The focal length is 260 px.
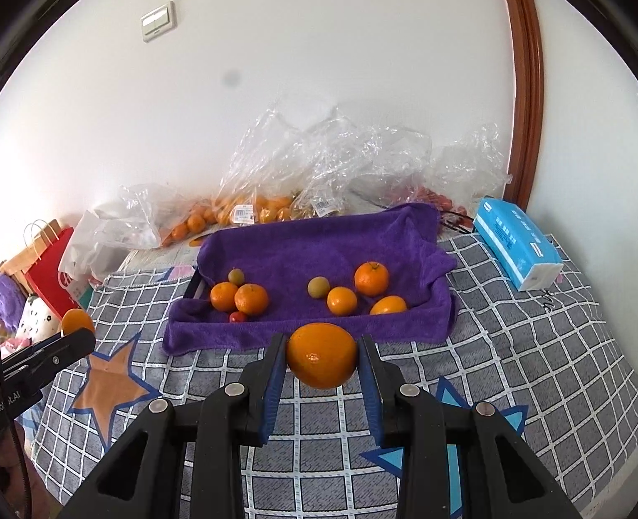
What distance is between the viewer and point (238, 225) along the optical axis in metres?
0.492

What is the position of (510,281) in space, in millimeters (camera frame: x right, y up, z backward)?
(272, -26, -288)

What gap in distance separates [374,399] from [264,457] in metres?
0.175

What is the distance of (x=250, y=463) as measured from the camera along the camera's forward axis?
167 mm

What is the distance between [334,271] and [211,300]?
17.1cm

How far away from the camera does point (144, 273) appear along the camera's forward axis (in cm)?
41.1

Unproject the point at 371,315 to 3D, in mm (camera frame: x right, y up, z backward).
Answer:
(53, -56, -251)

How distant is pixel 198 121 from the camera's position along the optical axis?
1.508ft

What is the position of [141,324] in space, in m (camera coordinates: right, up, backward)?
(-0.276, -0.095, -0.318)

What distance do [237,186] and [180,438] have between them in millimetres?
477

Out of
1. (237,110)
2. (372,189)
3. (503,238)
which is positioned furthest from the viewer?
(237,110)

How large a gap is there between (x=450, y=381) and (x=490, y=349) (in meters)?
0.058

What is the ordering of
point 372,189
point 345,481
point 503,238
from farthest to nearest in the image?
point 372,189 → point 503,238 → point 345,481

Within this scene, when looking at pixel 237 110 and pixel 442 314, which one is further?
pixel 237 110

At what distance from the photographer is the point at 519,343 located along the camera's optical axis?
0.218 m

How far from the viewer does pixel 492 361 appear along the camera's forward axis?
204mm

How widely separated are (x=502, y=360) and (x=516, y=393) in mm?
47

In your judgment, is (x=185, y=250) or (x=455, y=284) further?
(x=185, y=250)

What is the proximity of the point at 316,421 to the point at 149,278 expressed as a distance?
39.4cm

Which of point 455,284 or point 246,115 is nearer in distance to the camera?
point 455,284

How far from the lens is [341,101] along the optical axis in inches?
17.44

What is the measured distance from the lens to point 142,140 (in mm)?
470

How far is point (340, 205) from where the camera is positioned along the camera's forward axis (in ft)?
1.401
